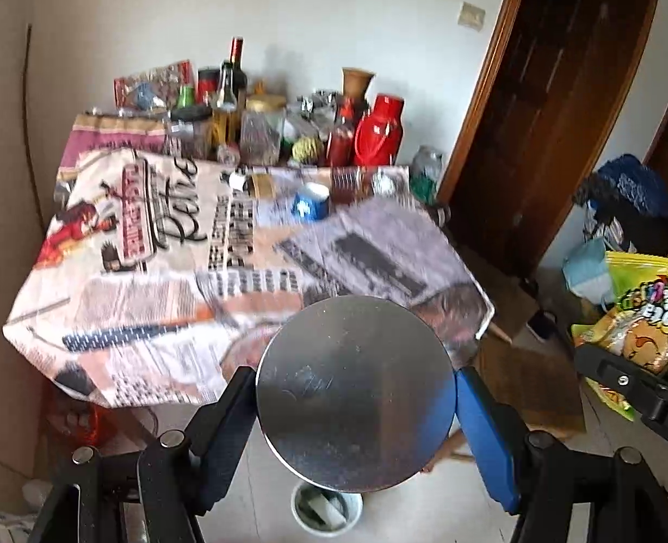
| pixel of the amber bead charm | Not in frame |
| pixel of the floor bin | (x=326, y=513) |
| estimated depth of the surface at (x=518, y=351) (cm) | 78.4 |
| the surface at (x=362, y=349) depth from viewpoint (cm) | 10.9 |
